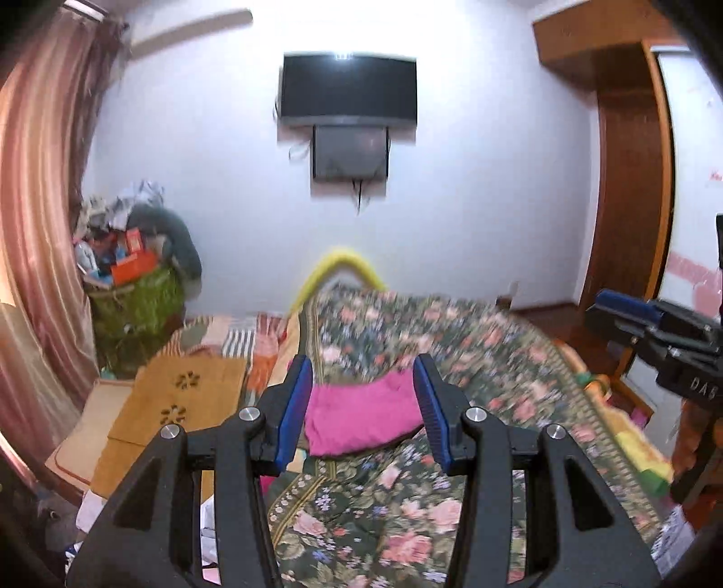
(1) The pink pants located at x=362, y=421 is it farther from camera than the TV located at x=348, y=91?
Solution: no
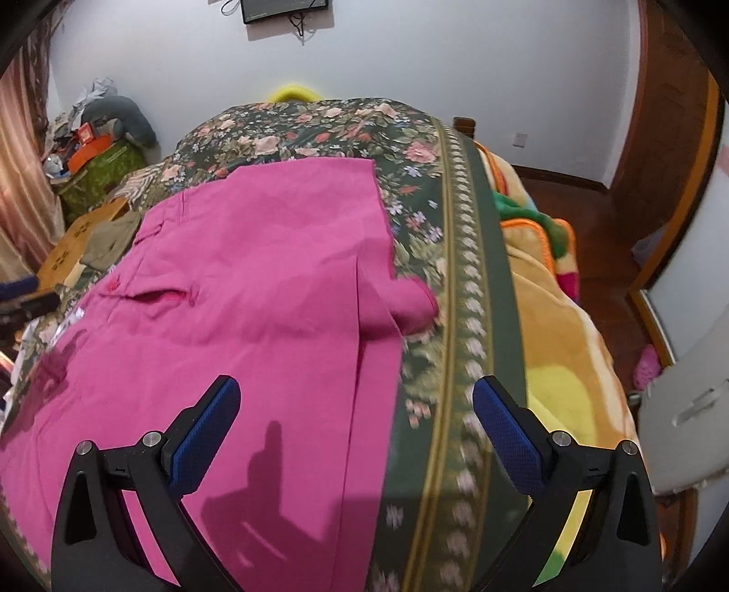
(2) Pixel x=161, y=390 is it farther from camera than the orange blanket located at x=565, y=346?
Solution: no
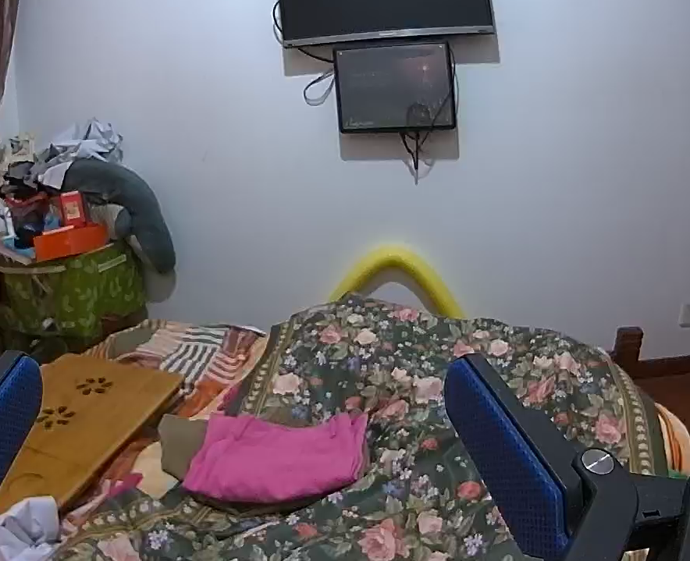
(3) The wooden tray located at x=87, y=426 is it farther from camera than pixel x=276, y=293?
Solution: no
